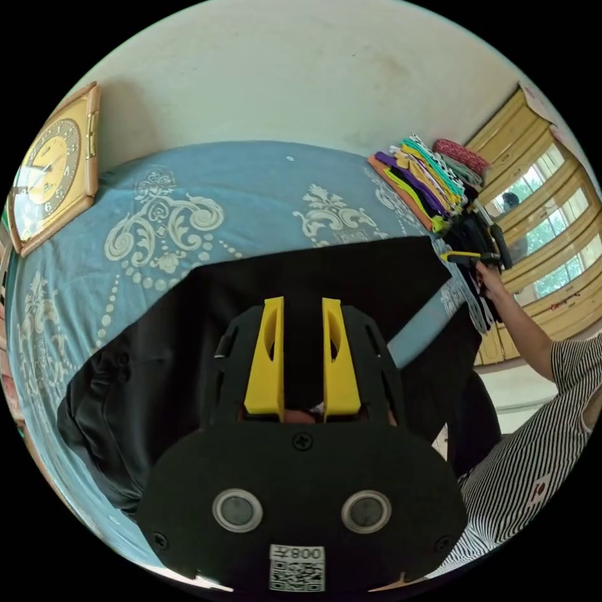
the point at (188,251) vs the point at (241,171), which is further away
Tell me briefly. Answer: Looks like the point at (241,171).
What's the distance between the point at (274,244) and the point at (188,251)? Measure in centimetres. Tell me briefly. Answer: I get 21.5 cm.
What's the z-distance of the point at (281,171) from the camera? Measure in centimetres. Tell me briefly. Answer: About 57.9 cm.
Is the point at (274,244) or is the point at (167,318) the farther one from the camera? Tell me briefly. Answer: The farther one is the point at (274,244).
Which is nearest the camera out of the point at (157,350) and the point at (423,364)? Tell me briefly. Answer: The point at (157,350) is the nearer one.
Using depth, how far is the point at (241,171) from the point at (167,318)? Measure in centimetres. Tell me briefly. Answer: Somewhere around 53.9 cm.
